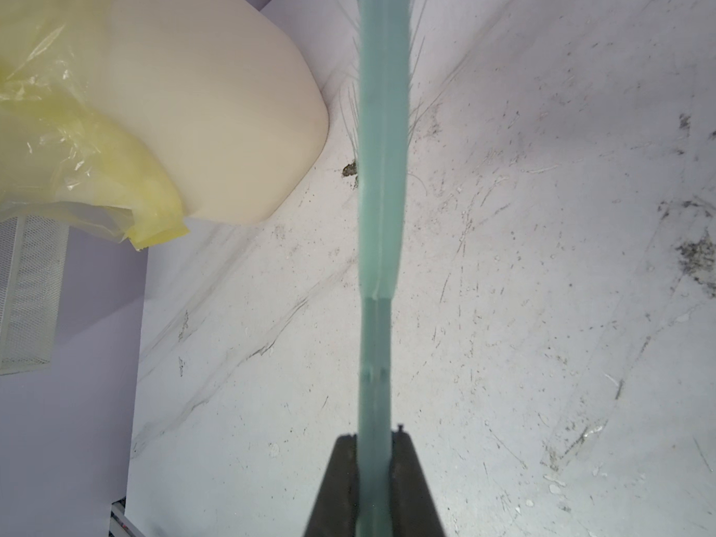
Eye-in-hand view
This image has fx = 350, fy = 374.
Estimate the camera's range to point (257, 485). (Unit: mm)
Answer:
387 mm
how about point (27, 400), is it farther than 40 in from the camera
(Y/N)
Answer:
N
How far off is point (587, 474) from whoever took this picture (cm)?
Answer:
19.6 cm
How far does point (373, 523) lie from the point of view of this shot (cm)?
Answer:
7.7 cm
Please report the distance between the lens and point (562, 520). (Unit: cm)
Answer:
20.3 cm
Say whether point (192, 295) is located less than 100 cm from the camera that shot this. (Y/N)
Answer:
Y
